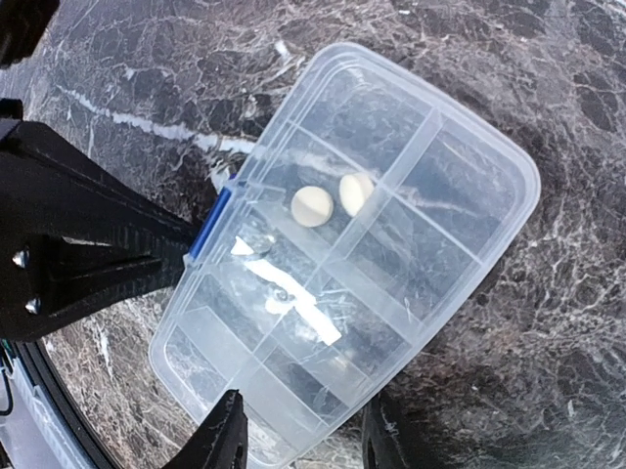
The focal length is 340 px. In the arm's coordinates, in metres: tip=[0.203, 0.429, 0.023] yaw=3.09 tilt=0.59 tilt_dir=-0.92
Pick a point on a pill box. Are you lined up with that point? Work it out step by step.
Pill box: pixel (296, 317)
Where the gripper would land: (320, 388)
Gap right in the image ~ -0.008 m
Gap up in the image ~ 0.025 m
Image right, in the arm's axes = (cos(yaw), sin(yaw)) = (cos(3.09), sin(3.09)) = (-0.999, 0.052)
Image up, in the arm's axes = (-sin(yaw), cos(yaw)) = (-0.052, -0.999)
Move = gap right * image right + gap up * image up = -0.008 * (-0.999, 0.052) + 0.025 * (-0.052, -0.999) = (0.007, -0.025) m
Target = tip + move = (0.203, 0.429) + (0.007, -0.025) = (0.210, 0.404) m
Distance to move = sqrt(0.007**2 + (-0.025)**2) = 0.026 m
Lined up (within 0.02 m)? 0.026 >= 0.02, so no
